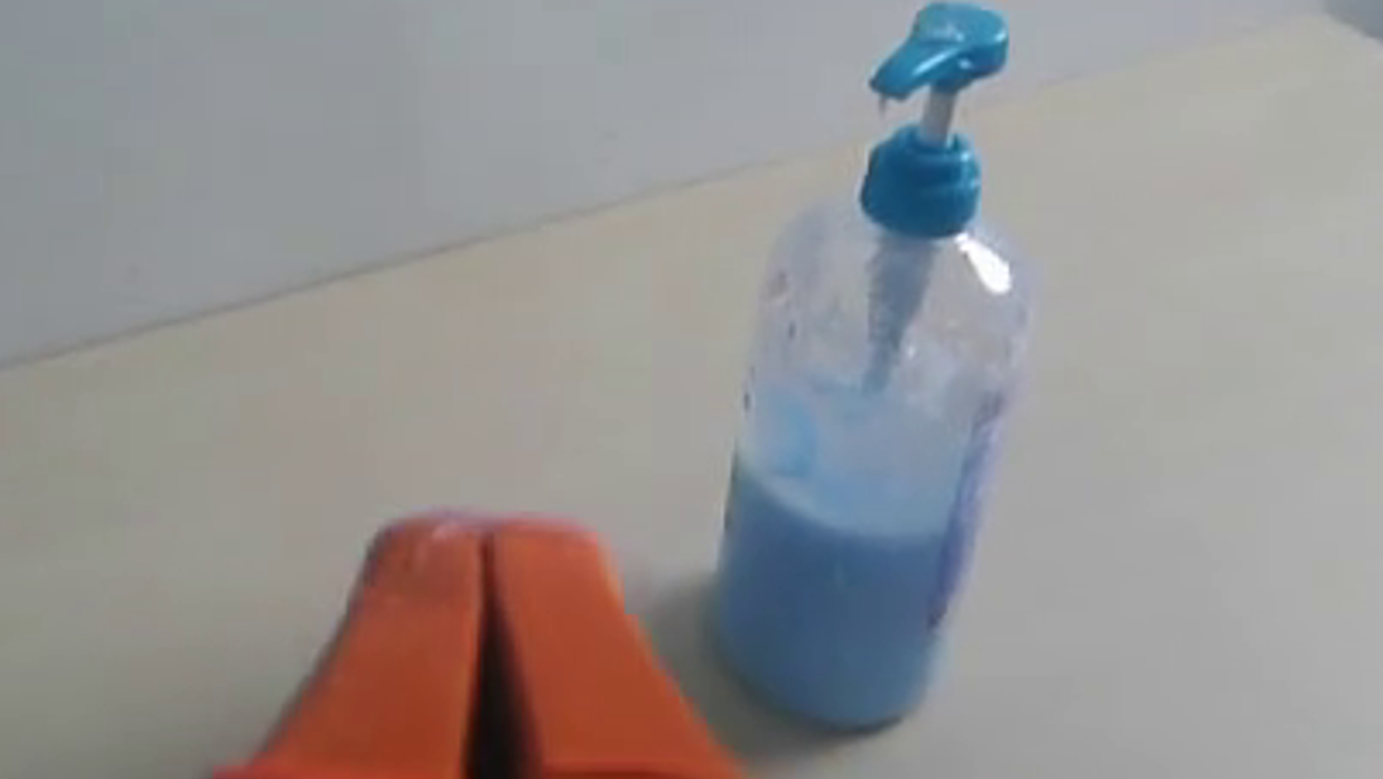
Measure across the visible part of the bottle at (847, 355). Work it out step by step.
Actual size ≈ 8.1 cm
Edges: (755, 340), (1015, 385)
Size in the image = √((1015 − 755)² + (385 − 340)²) = 264 px
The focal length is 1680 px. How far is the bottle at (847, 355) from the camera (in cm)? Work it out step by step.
Depth = focal length × actual size ÷ size in the image = 1680 × 8.1 ÷ 264 = 51.5 cm
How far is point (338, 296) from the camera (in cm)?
79.7
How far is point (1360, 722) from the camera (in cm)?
60.5
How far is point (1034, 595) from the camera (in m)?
0.651
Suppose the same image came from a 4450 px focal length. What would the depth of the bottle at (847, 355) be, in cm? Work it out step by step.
Depth = focal length × actual size ÷ size in the image = 4450 × 8.1 ÷ 264 = 136.5 cm
